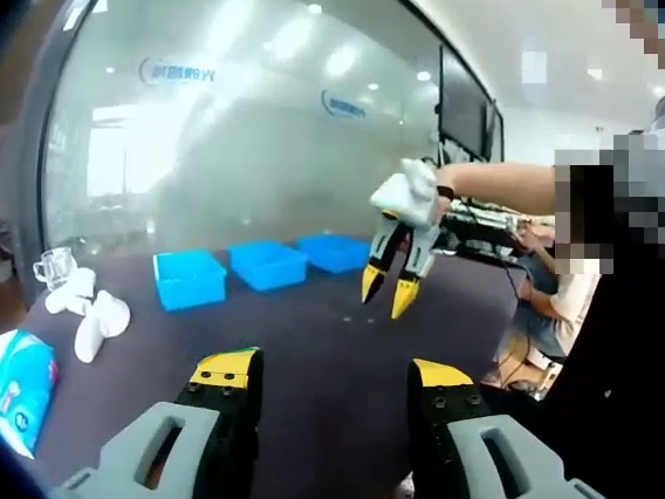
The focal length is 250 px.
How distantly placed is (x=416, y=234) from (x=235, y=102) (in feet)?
2.121

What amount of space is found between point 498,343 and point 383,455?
240 mm

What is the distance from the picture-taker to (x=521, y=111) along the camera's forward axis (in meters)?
2.357

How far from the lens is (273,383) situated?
0.215 meters

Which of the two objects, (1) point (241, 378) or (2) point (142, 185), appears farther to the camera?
(2) point (142, 185)

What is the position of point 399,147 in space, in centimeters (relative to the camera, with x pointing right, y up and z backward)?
(34.2, 52.4, -116.4)

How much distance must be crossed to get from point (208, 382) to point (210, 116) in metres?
0.727

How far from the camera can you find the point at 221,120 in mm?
598

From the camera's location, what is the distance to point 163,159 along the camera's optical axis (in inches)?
20.50

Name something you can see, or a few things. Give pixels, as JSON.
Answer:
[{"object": "clear cup", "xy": [55, 268]}, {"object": "blue-and-white packet", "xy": [12, 388]}]

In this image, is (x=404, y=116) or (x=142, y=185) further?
(x=404, y=116)

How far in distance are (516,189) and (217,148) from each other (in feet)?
2.340

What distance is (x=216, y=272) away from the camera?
0.361m

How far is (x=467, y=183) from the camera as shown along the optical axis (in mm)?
319

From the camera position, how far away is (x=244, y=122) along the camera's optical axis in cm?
64.6

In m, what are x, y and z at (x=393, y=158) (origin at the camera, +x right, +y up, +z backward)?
(0.304, 0.451, -1.153)

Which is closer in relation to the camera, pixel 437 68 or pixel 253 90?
pixel 253 90

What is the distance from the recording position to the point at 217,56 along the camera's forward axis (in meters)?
0.512
